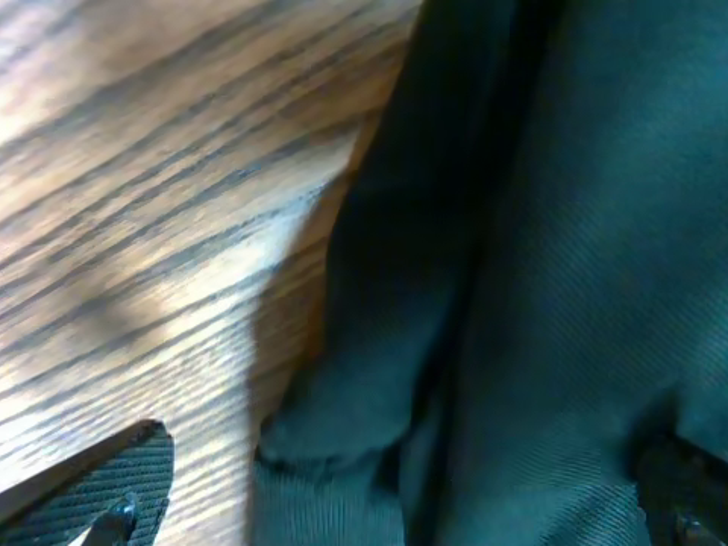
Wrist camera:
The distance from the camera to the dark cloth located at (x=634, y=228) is 8.0 centimetres.
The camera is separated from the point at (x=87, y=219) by 9.5 centimetres.
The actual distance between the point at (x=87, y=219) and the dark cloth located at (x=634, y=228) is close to 9.8 centimetres.
